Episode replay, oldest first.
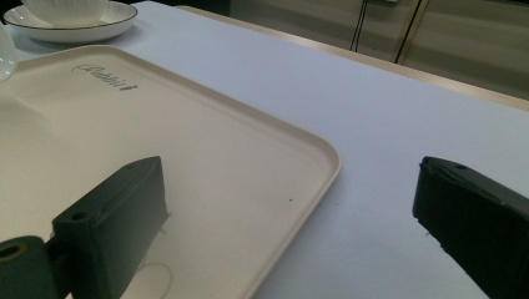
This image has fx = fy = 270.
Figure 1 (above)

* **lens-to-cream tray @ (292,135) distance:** 254 mm.
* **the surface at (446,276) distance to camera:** 165 mm.
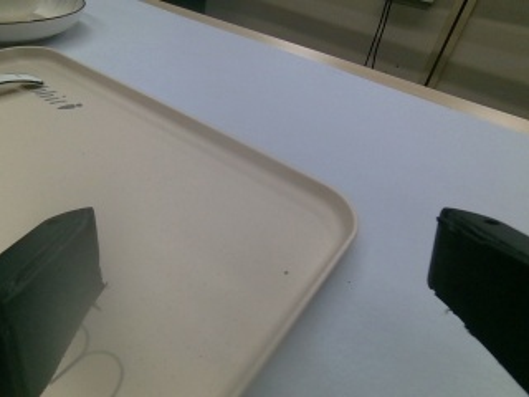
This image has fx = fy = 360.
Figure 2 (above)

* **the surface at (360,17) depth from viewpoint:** 1323 mm.
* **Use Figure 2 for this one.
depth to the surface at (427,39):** 1268 mm.
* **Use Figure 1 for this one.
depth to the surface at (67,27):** 391 mm.
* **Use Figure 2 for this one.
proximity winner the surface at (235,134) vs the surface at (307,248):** The surface at (307,248).
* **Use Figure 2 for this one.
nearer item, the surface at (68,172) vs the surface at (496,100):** The surface at (68,172).
